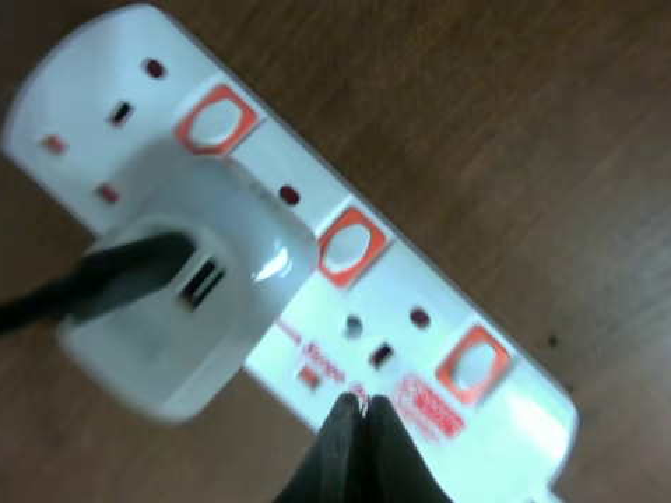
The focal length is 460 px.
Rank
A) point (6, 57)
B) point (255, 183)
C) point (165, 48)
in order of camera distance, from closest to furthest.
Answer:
1. point (255, 183)
2. point (165, 48)
3. point (6, 57)

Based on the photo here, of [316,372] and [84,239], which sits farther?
[84,239]

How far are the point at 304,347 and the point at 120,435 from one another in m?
0.10

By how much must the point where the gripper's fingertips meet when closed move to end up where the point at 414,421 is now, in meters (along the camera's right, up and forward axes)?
(0.019, -0.020, 0.051)

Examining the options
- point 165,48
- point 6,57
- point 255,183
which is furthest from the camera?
point 6,57

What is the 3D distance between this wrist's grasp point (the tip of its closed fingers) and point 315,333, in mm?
52

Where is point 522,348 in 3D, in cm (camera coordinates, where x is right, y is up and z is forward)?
(6.8, -3.6, 16.1)

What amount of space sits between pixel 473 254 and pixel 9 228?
181mm

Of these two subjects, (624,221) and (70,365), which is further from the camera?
(70,365)

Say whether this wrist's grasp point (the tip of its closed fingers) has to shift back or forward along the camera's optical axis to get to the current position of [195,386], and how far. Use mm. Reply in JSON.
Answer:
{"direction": "forward", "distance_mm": 26}

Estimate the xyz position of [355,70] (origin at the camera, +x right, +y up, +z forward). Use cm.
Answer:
(0.7, 6.3, 15.7)

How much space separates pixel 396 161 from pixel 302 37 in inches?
2.12

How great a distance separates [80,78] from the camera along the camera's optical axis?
14.5 cm

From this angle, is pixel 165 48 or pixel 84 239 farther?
pixel 84 239

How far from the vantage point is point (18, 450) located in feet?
0.67

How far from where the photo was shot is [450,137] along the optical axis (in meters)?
0.15

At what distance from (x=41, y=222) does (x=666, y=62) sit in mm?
234

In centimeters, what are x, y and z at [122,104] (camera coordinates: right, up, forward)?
(-6.5, 4.5, 14.4)

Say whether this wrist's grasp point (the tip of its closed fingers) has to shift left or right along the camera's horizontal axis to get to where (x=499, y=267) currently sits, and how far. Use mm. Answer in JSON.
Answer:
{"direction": "right", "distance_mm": 52}

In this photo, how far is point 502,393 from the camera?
141mm

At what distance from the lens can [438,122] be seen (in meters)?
0.15

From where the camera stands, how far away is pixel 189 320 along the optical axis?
0.12m

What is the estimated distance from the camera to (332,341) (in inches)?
5.70

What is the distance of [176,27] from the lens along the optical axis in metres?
0.15

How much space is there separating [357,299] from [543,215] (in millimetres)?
72

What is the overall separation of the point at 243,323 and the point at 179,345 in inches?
0.69

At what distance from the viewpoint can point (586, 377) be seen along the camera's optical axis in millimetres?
160
